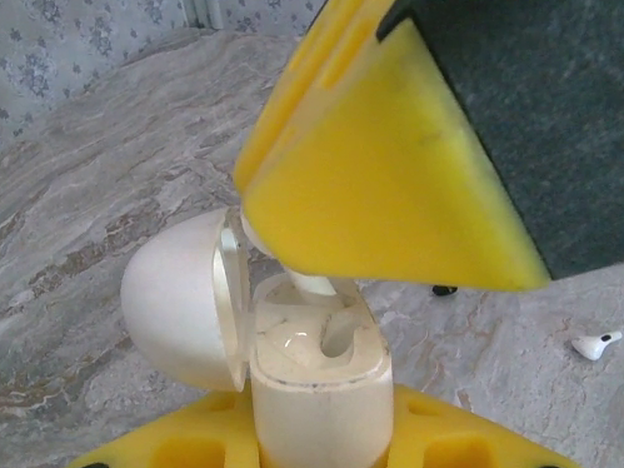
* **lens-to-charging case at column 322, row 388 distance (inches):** 2.4
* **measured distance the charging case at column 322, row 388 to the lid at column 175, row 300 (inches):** 0.8
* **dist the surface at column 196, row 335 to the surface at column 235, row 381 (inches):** 0.4
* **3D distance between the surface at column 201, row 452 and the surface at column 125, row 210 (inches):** 15.1
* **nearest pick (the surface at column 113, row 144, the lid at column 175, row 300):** lid at column 175, row 300
